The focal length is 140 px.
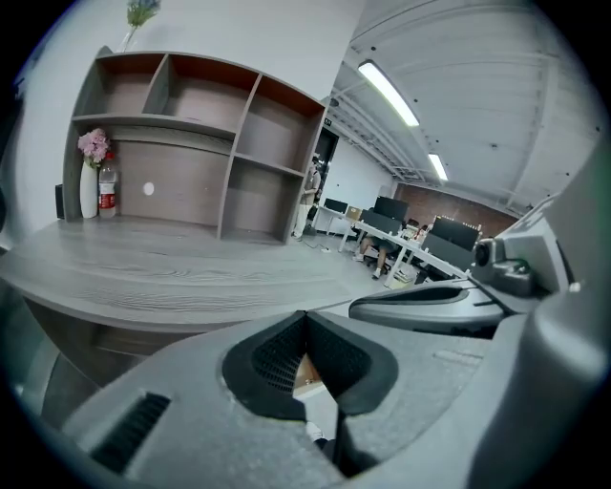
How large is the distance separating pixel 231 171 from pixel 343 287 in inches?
21.91

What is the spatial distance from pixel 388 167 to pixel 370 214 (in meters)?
3.045

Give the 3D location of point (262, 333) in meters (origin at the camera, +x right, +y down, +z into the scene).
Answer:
(-0.023, 0.049, 0.068)

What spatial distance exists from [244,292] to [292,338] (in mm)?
212

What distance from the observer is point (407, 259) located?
92.18 inches

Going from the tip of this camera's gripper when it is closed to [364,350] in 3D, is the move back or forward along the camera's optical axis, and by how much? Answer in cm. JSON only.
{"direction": "back", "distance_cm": 5.9}

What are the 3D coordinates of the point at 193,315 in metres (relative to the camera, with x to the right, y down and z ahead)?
(-0.173, 0.114, 0.175)

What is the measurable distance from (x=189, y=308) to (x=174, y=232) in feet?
1.075

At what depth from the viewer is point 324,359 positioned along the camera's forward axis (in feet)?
0.257

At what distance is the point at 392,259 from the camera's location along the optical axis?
2.591 metres

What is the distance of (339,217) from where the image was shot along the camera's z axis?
309.4 cm

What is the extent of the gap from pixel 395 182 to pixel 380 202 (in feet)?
11.912

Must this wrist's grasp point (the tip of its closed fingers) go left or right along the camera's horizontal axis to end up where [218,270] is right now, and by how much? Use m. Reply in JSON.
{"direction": "left", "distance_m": 0.206}

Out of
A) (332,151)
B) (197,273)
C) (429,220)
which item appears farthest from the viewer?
(429,220)

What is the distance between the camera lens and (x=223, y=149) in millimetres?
420

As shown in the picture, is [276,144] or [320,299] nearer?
[320,299]

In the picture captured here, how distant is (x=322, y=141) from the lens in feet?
10.645

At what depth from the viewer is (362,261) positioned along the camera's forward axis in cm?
291.9

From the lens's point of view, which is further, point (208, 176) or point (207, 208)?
point (207, 208)

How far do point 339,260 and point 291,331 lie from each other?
260.1 centimetres

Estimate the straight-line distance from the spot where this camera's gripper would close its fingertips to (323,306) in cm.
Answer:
21.0

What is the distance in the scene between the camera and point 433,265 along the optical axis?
58.44 inches

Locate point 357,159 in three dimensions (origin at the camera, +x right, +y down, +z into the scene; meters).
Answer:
(1.541, -2.443, 3.807)

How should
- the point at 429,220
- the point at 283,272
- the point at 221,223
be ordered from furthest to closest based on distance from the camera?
1. the point at 429,220
2. the point at 221,223
3. the point at 283,272

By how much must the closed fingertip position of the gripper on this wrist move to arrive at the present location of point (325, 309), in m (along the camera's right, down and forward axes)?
(0.036, 0.099, 0.195)

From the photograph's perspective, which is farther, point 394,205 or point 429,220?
point 429,220

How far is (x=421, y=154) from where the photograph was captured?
105.87 inches
